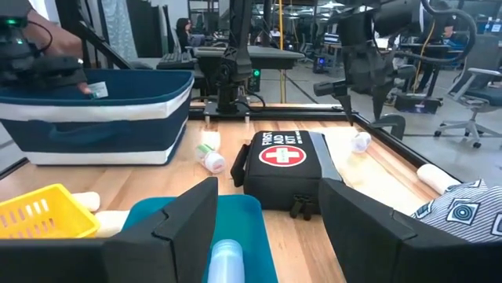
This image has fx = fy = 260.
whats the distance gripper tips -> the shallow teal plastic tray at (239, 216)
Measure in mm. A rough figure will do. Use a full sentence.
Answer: The shallow teal plastic tray is located 178 mm from the end effector's fingertips.
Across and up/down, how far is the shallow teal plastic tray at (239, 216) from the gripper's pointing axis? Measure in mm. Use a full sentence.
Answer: In gripper coordinates, pointing the fingers straight at the shallow teal plastic tray at (239, 216) calls for a shift of 20 mm to the left and 115 mm down.
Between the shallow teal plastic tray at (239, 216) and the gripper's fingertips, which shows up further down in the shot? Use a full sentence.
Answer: The shallow teal plastic tray at (239, 216) is further down in the shot.
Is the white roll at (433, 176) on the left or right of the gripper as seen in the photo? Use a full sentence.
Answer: With the gripper as reference, the white roll at (433, 176) sits to the right.
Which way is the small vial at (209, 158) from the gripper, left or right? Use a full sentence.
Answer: With the gripper as reference, the small vial at (209, 158) sits to the left.
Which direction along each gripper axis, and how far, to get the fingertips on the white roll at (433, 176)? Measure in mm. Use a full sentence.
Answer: The TCP reaches the white roll at (433, 176) after a tool-frame translation of 292 mm to the right, 140 mm down and 273 mm forward.
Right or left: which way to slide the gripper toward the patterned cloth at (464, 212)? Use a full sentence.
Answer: With respect to the fingers, the patterned cloth at (464, 212) is located on the right.
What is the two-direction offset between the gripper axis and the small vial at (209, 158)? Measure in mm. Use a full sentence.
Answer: The in-plane displacement from the gripper axis to the small vial at (209, 158) amounts to 76 mm to the left and 120 mm down.
